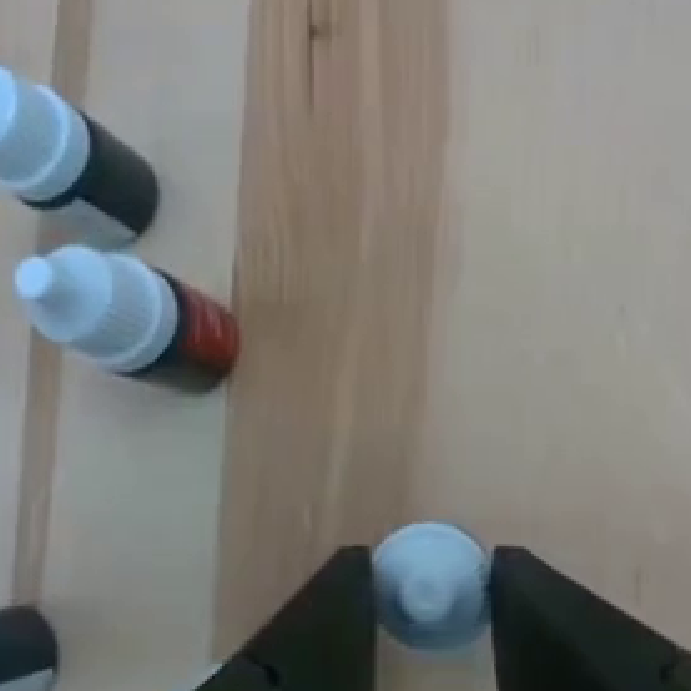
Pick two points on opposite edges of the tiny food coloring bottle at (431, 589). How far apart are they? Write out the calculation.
True span ≈ 1.7 cm
Edge pixels: (431, 522), (431, 649)
Apparent span = 649 - 522 = 127 px
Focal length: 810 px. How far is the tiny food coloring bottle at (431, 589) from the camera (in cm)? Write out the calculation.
Depth = focal length × true span / apparent span = 810 × 1.7 / 127 = 10.8 cm
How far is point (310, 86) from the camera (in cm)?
15.3
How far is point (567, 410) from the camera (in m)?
0.137
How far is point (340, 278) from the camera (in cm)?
14.9
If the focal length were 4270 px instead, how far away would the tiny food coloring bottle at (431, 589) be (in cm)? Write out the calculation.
Depth = focal length × true span / apparent span = 4270 × 1.7 / 127 = 57.2 cm
